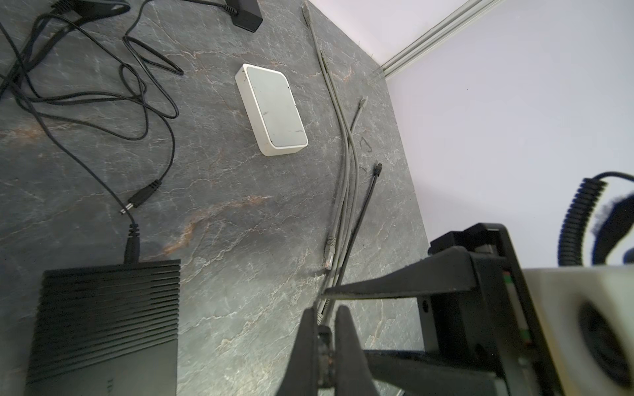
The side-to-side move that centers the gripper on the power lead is 131 mm to the left.
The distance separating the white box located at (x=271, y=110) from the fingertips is 247 mm.
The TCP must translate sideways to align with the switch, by 129 mm to the left.
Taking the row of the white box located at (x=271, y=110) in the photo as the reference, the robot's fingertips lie below it.
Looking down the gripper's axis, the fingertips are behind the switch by 31 mm.
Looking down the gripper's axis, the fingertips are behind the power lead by 67 mm.
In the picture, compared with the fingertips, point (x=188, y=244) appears higher.
